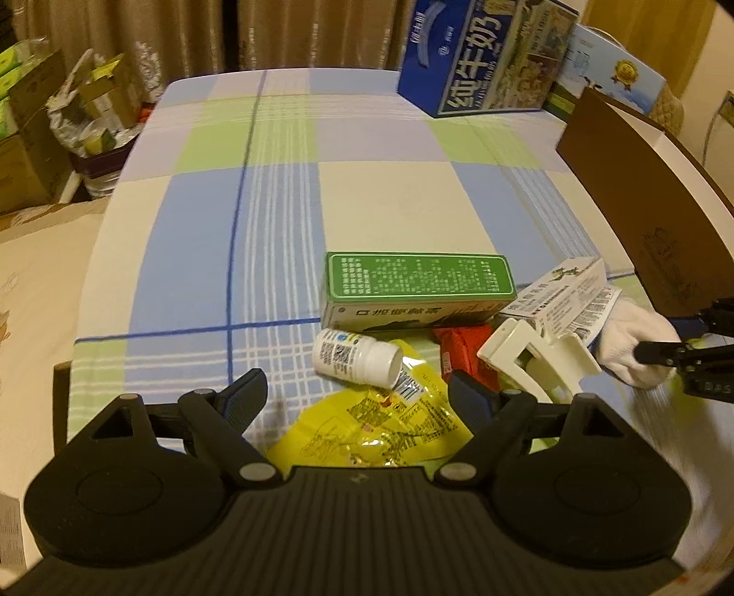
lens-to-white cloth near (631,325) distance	21 centimetres
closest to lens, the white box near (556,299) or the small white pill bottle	The small white pill bottle
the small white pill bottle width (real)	3 centimetres
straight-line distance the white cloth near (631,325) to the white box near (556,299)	8 centimetres
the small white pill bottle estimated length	5 centimetres
